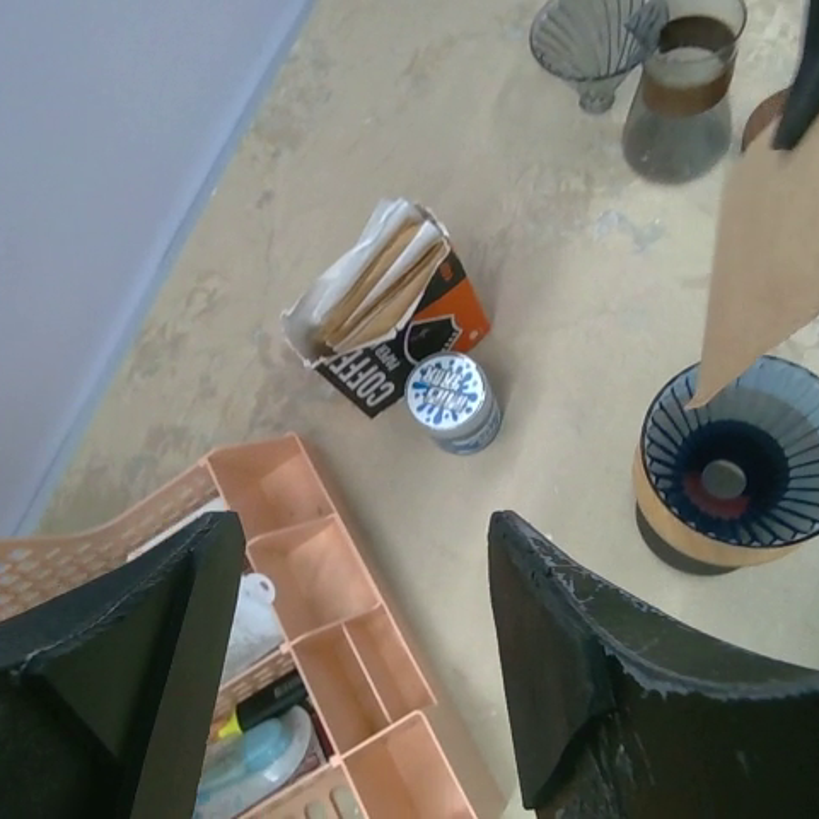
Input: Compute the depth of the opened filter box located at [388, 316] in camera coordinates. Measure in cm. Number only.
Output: 48.8
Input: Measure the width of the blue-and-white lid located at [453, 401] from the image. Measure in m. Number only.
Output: 0.059
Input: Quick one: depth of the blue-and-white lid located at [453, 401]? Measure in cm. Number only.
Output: 50.0
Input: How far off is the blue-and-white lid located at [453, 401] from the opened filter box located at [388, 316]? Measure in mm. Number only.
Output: 80
